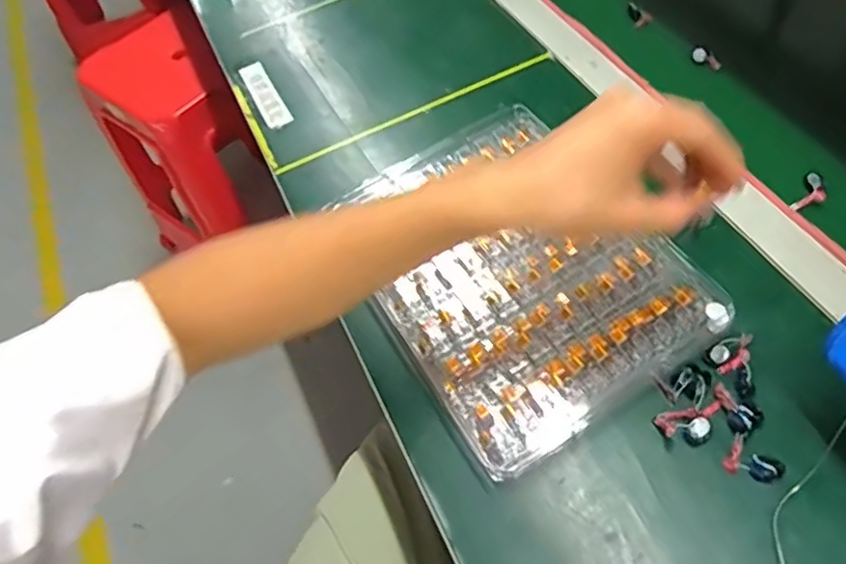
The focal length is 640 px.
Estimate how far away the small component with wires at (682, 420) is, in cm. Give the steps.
Edges: (656, 430), (718, 401)
Actual size ≈ 4.3 cm
Size in the image = sqrt((718 - 656)^2 + (430 - 401)^2) = 68 px
Depth = focal length * actual size / size in the image = 640 * 4.3 / 68 = 40.5 cm
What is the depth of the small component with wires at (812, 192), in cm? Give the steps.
Edges: (817, 172), (797, 212)
Actual size ≈ 3.6 cm
Size in the image = sqrt((817 - 797)^2 + (212 - 172)^2) = 45 px
Depth = focal length * actual size / size in the image = 640 * 3.6 / 45 = 51.2 cm
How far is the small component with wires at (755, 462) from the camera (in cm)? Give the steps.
Edges: (729, 450), (783, 476)
Actual size ≈ 3.6 cm
Size in the image = sqrt((783 - 729)^2 + (476 - 450)^2) = 60 px
Depth = focal length * actual size / size in the image = 640 * 3.6 / 60 = 38.4 cm
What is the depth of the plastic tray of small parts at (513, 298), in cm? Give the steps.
Edges: (417, 153), (604, 415)
Actual size ≈ 24.2 cm
Size in the image = sqrt((604 - 417)^2 + (415 - 153)^2) = 322 px
Depth = focal length * actual size / size in the image = 640 * 24.2 / 322 = 48.1 cm
